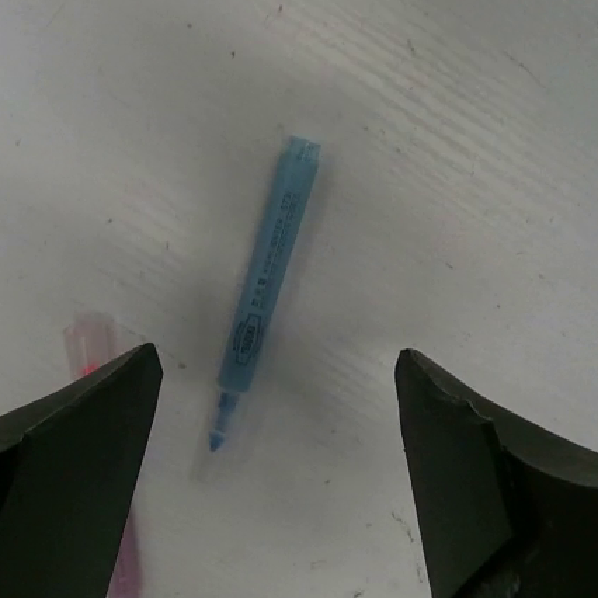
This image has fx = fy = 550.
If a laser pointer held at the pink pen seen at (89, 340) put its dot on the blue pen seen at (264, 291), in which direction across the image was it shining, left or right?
right

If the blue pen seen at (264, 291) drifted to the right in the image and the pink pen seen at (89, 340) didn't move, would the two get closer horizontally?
no

